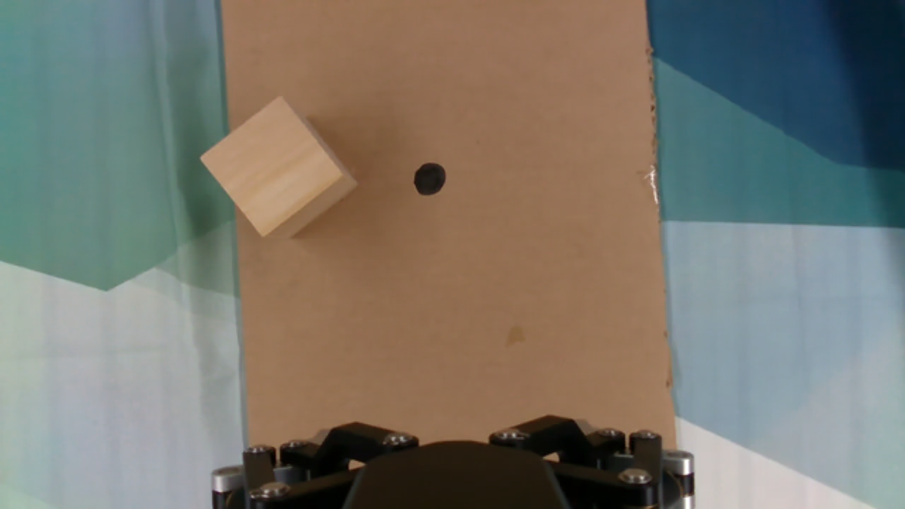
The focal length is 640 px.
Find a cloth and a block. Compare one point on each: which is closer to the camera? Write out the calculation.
Cloth: at (99, 142), depth ≈ 43.1 cm
Block: at (277, 166), depth ≈ 37.1 cm
Comparison: 37.1 < 43.1
Closer: block
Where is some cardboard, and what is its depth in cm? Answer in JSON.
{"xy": [453, 311], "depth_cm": 42.9}
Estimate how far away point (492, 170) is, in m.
0.43
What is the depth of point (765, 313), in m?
0.44
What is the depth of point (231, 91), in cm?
42.8
